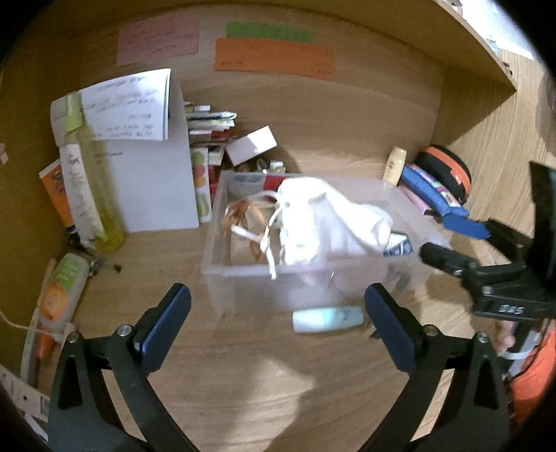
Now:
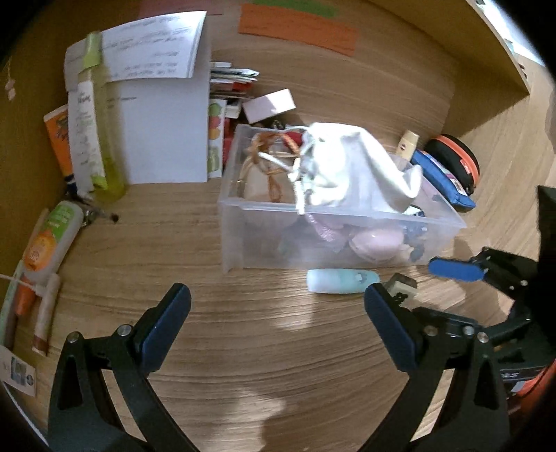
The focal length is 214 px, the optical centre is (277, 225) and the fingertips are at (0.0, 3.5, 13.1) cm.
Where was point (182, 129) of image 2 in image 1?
[168, 181]
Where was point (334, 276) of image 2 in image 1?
[317, 316]
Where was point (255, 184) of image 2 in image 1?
[238, 239]
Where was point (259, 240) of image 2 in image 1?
[244, 294]
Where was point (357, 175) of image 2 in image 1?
[329, 230]
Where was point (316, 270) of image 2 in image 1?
[300, 312]
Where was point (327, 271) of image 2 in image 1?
[311, 311]
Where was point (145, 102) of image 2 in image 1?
[130, 158]
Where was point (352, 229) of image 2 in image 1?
[333, 271]
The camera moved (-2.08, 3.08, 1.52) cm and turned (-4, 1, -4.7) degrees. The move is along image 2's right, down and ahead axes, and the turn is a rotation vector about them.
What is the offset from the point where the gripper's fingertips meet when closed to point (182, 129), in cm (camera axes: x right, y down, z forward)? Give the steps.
Match in image 1: (168, 181)
Lens distortion: too large to triangulate
Depth ≈ 21.9 cm
Right of the camera ≈ -11.3 cm
Down from the camera ≈ -11.5 cm
From the fingertips = (right, down, depth) - fingertips = (-11.3, -11.5, 21.9) - (0.0, 3.5, 13.1) = (-11.3, -15.0, 8.8) cm
Between the fingers? no
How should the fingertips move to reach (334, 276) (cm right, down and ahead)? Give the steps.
Match in image 1: (317, 316)
Lens distortion: small
With the camera's turn undone = (317, 316) rotated by (4, -1, 4.7) degrees = (305, 301)
Parallax in x = 305 - 334 = -29 px
Pixels from centre = 305 - 277 = 28 px
Depth = (focal length * move right - pixels from centre * move ahead) / parallax = (214 * (-2.08) - 28 * 1.52) / (-29) = (-445.12 - 42.56) / (-29) = -487.68 / (-29) = 16.8 cm
Right of the camera ≈ 4.6 cm
Down from the camera ≈ 4.2 cm
From the fingertips = (right, down, depth) - fingertips = (4.6, 4.2, 16.8) - (0.0, 3.5, 13.1) = (4.6, 0.7, 3.7) cm
Between the fingers? no
